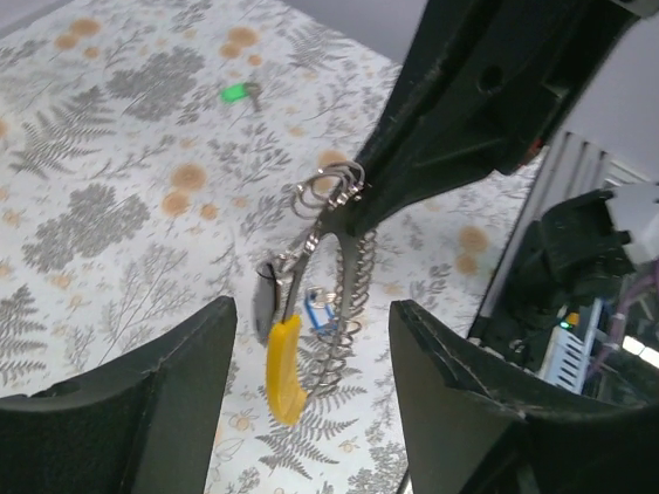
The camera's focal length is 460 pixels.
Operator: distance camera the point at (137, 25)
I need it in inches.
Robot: Around 25.7 in.
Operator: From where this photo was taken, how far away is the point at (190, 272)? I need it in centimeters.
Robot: Close to 47.6 cm.
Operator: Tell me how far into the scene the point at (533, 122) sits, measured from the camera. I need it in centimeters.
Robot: Close to 18.7 cm.
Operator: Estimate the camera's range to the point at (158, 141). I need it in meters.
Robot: About 0.554 m.
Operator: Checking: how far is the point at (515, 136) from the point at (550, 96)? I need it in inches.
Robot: About 0.9 in, straight-line.
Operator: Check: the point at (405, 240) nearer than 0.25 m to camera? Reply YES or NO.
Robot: NO
